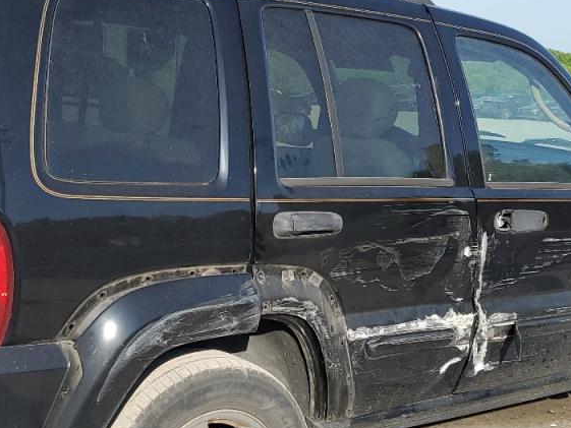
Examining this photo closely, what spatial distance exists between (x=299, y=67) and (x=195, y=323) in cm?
100

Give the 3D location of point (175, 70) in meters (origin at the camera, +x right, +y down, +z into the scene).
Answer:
(-0.34, -0.44, 3.05)

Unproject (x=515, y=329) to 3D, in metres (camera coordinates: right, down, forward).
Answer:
(0.90, 0.46, 3.92)

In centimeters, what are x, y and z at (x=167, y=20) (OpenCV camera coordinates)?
(-36, -59, 307)

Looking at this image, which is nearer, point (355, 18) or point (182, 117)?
point (182, 117)

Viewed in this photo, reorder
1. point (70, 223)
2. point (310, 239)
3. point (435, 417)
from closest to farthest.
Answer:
point (70, 223) → point (310, 239) → point (435, 417)

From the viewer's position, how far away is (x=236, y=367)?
301 centimetres

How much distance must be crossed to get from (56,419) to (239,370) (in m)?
0.59

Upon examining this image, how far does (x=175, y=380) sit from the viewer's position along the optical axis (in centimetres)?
288

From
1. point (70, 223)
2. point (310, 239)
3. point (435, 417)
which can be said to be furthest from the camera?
point (435, 417)

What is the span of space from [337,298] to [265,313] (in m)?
0.34

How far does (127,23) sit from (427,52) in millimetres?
1298

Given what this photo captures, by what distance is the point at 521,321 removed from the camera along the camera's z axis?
393cm

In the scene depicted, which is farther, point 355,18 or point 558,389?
point 558,389

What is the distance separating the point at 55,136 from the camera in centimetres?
276

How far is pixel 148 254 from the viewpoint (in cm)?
286

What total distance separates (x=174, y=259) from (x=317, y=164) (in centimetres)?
67

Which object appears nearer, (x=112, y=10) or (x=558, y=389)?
(x=112, y=10)

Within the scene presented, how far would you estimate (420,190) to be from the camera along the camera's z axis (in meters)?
3.58

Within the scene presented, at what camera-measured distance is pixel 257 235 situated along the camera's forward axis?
10.2 feet

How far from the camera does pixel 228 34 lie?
3184 mm

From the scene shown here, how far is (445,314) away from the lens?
3.67 m

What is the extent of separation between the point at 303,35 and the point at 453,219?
0.87m
